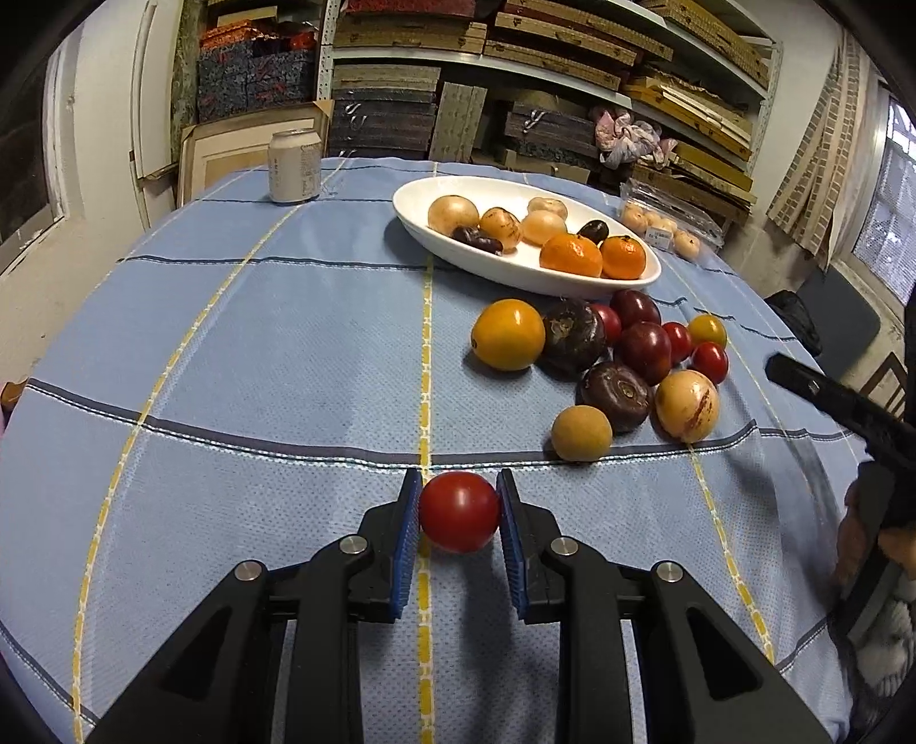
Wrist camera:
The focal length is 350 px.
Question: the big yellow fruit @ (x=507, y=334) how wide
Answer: Probably around 3.7 cm.

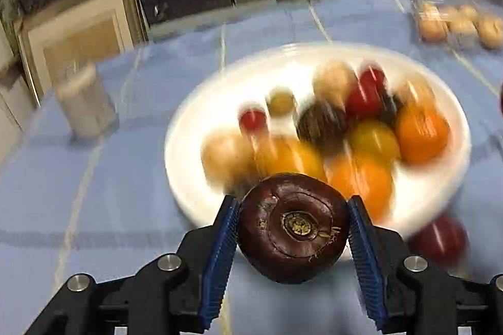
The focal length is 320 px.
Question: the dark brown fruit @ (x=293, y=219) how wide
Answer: Probably around 3.9 cm.

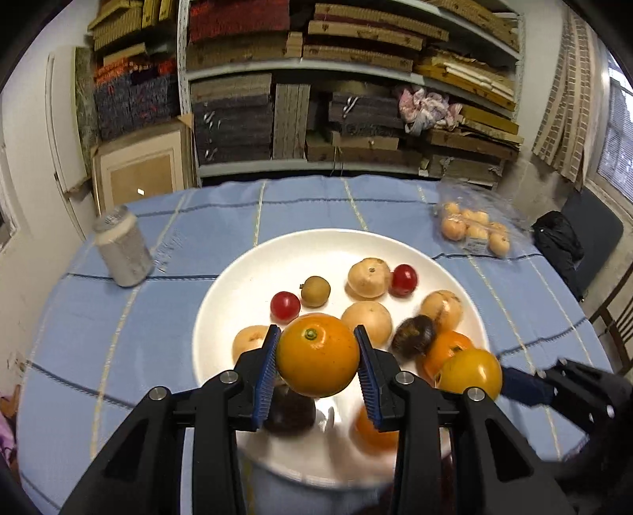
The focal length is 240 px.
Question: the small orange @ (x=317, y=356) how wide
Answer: Probably around 3.4 cm.

